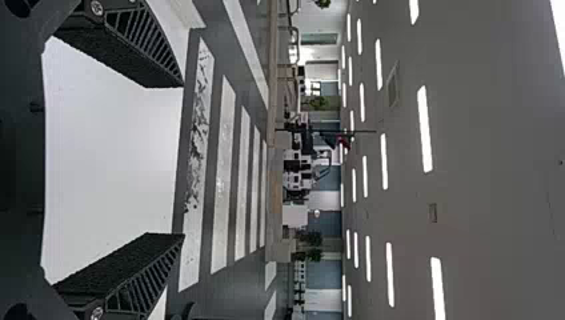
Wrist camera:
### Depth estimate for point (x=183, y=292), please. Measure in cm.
234.9cm

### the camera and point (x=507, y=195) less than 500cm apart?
yes

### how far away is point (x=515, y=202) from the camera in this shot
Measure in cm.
233.6cm

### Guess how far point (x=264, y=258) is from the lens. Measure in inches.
248.5in

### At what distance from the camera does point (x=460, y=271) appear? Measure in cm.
318.9cm

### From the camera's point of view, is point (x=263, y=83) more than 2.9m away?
yes

